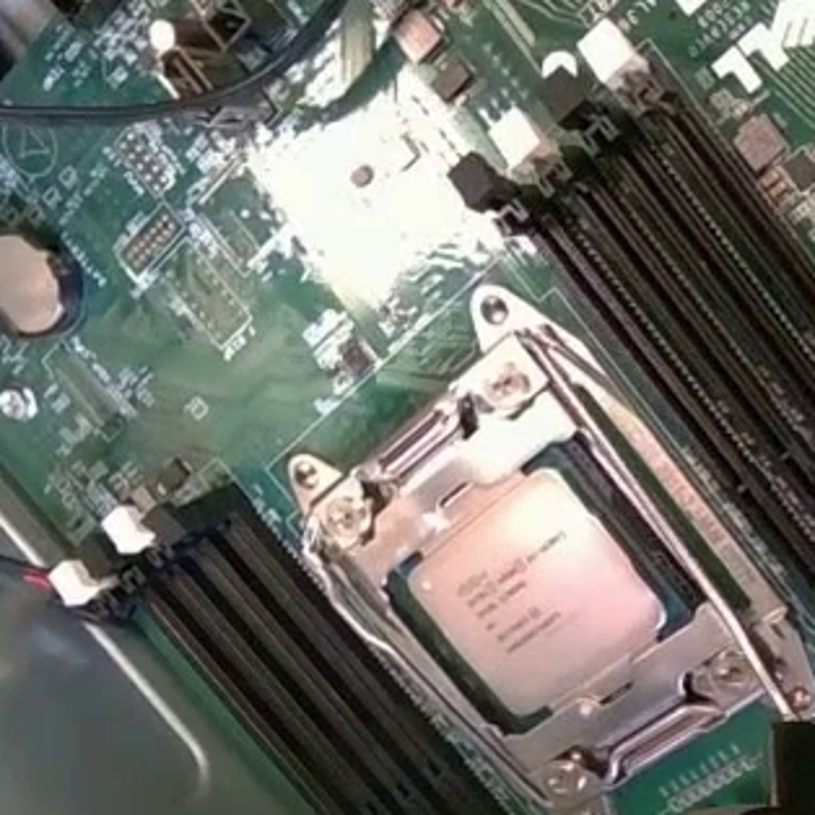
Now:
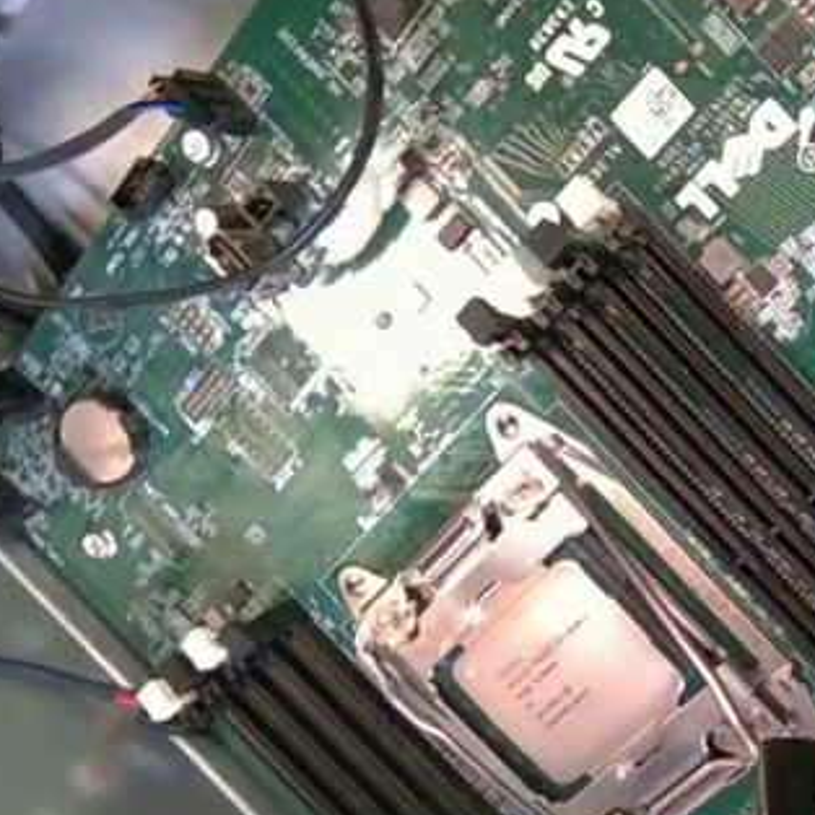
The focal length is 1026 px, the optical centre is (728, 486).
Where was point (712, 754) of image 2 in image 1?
[688, 697]
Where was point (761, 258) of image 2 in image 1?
[804, 144]
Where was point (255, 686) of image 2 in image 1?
[184, 577]
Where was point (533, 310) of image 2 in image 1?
[537, 175]
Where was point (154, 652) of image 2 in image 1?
[73, 530]
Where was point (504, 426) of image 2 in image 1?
[491, 311]
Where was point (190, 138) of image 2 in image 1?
out of view
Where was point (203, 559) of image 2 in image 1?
[136, 431]
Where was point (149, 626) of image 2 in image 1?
[69, 501]
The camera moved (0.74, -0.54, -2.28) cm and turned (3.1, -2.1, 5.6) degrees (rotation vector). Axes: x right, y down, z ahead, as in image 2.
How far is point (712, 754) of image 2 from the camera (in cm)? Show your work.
In image 1: (688, 697)
Lens distortion: small
With the camera's turn undone = (688, 697) rotated by (-3.1, 2.1, -5.6) degrees = (749, 756)
Disparity in x = 749 − 712 = 37 px
Pixels from centre = 749 − 728 = 21 px
Depth = (focal length × move right − pixels from centre × move ahead) / disparity = (1026 × 0.74 − 21 × (-2.28)) / 37 = (759.24 − (-47.88)) / 37 = 807.12 / 37 = 21.8 cm
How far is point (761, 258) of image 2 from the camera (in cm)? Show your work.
In image 1: (804, 144)
Lens distortion: small
With the camera's turn undone = (804, 144) rotated by (-3.1, 2.1, -5.6) degrees = (810, 196)
Disparity in y = 196 − 258 = -62 px
Pixels from centre = 196 − 486 = -290 px
Depth = (focal length × move down − pixels from centre × move ahead) / disparity = (1026 × (-0.54) − (-290) × (-2.28)) / (-62) = (-554.04 − 661.2) / (-62) = -1215.24 / (-62) = 19.6 cm
